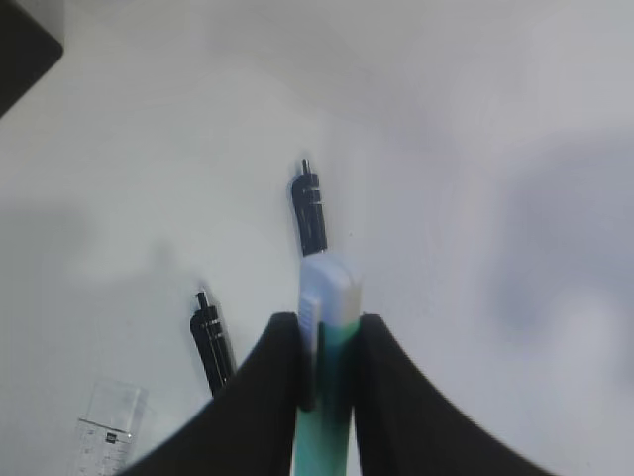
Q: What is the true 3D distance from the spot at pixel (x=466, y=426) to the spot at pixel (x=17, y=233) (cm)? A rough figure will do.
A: 28cm
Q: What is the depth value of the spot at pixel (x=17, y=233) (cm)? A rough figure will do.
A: 28cm
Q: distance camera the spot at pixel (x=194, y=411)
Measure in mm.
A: 267mm
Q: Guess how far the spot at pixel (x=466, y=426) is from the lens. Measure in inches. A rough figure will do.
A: 3in
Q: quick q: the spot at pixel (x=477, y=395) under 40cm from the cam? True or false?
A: True
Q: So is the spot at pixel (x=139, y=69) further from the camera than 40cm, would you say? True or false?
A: False
